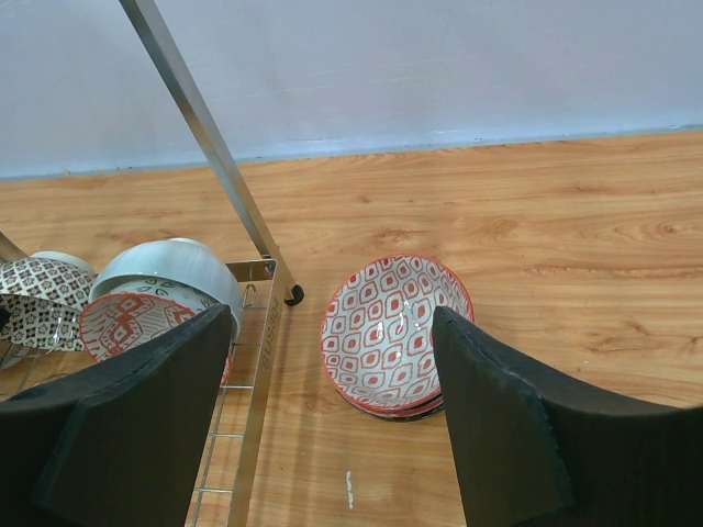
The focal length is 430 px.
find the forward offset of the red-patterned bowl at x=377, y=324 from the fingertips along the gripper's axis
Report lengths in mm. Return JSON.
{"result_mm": 111}
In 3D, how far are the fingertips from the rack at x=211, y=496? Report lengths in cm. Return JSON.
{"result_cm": 27.9}
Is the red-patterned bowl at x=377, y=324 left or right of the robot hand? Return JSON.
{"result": "right"}
